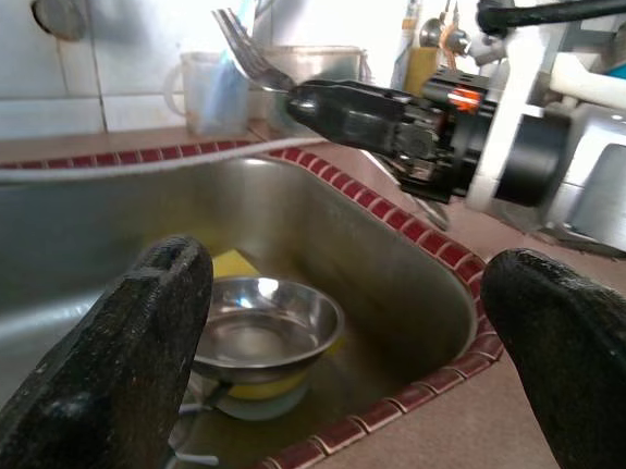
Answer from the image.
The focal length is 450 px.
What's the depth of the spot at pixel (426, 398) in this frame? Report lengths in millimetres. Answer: About 195 millimetres.
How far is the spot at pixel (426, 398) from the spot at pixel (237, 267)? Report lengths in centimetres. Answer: About 32 centimetres.
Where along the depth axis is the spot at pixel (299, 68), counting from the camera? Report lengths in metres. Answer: About 0.43 metres.
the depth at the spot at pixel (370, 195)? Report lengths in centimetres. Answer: About 39 centimetres.
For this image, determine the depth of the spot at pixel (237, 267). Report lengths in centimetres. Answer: About 48 centimetres.
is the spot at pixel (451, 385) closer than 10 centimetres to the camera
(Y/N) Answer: N.
